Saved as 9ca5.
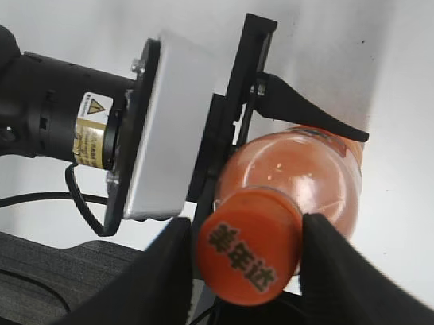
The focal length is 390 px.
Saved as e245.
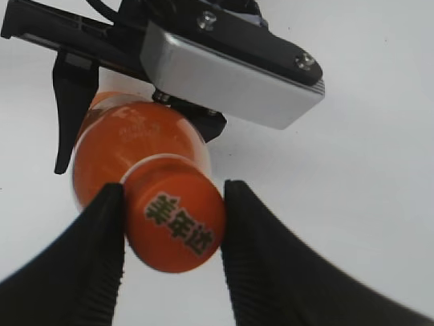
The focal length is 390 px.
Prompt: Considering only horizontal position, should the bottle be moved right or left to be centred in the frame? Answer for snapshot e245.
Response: right

